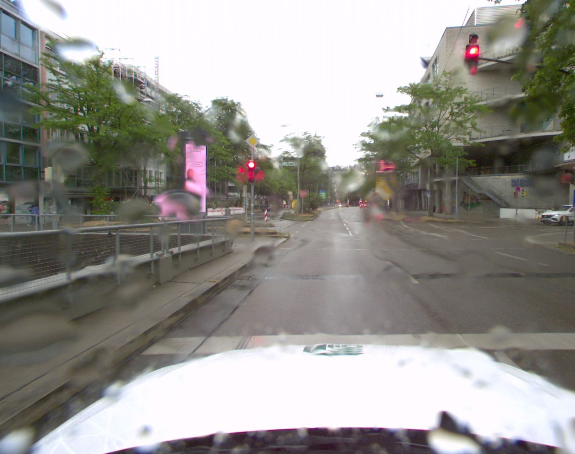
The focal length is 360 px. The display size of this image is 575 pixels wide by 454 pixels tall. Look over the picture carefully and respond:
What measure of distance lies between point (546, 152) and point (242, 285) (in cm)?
4286

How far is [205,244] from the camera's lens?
9.19 m

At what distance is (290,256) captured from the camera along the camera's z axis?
11.4 metres

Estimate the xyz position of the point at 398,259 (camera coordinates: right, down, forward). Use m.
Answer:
(3.36, 0.94, 10.54)

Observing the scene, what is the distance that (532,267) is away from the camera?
27.6 ft

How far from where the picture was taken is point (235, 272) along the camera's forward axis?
843 cm

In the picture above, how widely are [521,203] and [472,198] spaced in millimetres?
5871

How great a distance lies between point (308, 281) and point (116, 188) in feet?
131

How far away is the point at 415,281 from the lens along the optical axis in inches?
286

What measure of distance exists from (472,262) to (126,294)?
8.31 meters

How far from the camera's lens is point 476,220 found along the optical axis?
108 ft

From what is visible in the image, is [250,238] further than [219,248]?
Yes

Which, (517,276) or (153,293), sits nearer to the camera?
(153,293)

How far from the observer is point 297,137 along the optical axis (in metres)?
48.1

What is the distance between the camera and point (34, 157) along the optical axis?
31220 mm

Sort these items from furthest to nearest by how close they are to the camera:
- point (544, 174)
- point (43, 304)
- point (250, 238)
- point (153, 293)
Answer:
point (544, 174) → point (250, 238) → point (153, 293) → point (43, 304)

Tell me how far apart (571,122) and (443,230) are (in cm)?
1075

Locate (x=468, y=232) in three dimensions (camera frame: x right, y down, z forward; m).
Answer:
(11.09, 0.30, 21.03)

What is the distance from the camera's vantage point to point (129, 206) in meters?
34.2

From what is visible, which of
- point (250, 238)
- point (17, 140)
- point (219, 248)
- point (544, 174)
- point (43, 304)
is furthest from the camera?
point (544, 174)

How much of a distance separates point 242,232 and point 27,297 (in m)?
14.2

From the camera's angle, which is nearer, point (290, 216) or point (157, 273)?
point (157, 273)

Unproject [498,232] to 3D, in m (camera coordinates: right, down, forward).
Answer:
(12.26, 0.34, 19.79)
